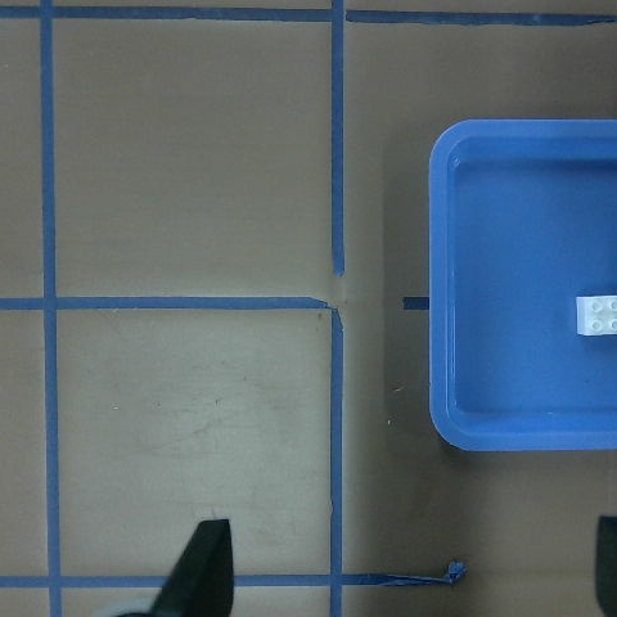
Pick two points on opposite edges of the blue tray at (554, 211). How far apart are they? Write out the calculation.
True size: about 25.8 cm
Opposite edges: (604, 121), (604, 447)
Size in pixels = 447 - 121 = 326 px
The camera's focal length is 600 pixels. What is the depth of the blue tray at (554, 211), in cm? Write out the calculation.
Distance = focal length * true size / size in pixels = 600 * 25.8 / 326 = 47.5 cm
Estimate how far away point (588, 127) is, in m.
0.478
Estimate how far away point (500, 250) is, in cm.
50.0
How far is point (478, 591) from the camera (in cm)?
52.4
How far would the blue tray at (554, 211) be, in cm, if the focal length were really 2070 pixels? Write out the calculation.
Distance = focal length * true size / size in pixels = 2070 * 25.8 / 326 = 163.8 cm
